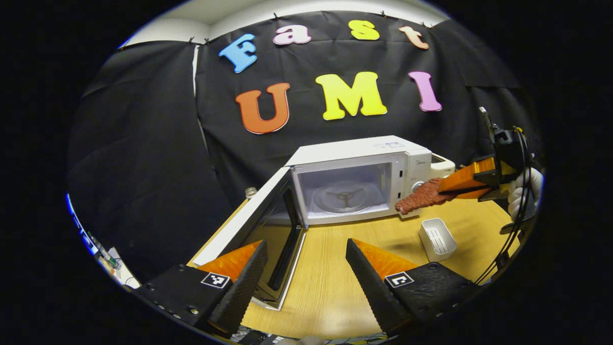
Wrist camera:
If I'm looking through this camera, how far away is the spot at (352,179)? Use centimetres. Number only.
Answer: 64.5
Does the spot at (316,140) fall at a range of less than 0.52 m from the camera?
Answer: no
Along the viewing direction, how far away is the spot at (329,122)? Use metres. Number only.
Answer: 0.784
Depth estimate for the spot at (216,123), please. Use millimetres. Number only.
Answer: 765
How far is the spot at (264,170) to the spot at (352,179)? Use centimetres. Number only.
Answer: 47.8
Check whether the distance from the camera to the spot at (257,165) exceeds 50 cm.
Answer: yes
